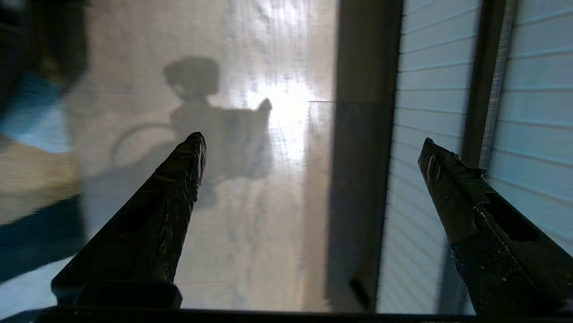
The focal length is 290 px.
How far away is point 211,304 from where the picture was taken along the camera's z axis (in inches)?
20.09

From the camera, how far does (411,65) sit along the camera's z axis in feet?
1.082

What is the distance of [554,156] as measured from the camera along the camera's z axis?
171 mm

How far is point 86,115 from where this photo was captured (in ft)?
1.362

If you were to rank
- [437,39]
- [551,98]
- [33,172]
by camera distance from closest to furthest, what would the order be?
[551,98] < [437,39] < [33,172]

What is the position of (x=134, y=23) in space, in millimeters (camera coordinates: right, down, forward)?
(-214, -194, 401)

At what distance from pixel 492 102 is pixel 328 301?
467 mm

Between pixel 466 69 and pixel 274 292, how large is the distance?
45.8cm

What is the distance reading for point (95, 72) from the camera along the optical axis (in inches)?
15.99

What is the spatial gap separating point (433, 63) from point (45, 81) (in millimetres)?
494

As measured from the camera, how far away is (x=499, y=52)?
19.1 centimetres

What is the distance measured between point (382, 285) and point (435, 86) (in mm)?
281

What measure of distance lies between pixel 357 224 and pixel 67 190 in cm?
47.1

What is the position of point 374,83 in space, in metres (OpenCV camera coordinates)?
(0.142, -0.128, 0.470)

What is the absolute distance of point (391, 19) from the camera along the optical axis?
449mm

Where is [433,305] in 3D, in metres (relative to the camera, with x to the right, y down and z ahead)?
(0.147, 0.144, 0.288)

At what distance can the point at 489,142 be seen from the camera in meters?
0.211

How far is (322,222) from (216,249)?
0.187 m

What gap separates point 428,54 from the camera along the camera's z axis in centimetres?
29.5

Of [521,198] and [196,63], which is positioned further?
[196,63]

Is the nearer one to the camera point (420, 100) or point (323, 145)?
point (420, 100)

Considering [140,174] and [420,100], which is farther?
[140,174]

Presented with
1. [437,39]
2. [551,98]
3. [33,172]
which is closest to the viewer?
[551,98]
